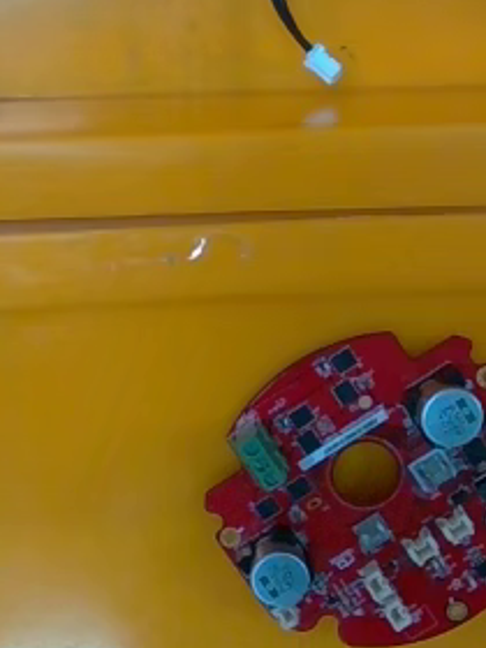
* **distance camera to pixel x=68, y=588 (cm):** 26
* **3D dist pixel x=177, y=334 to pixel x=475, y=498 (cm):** 9
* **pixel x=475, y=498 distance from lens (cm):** 26
